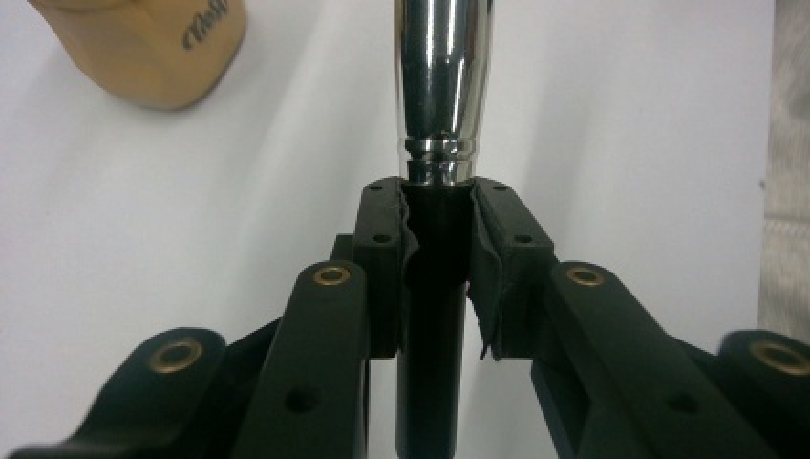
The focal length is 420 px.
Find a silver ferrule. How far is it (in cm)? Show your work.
Location: (442, 29)
Edge pixels: (398, 92), (482, 92)
Apparent size = 482 − 398 = 84 px
Actual size ≈ 1.7 cm
Depth = focal length × actual size / apparent size = 420 × 1.7 / 84 = 8.5 cm
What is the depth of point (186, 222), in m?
0.19
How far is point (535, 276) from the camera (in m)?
0.08
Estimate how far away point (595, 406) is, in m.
0.06
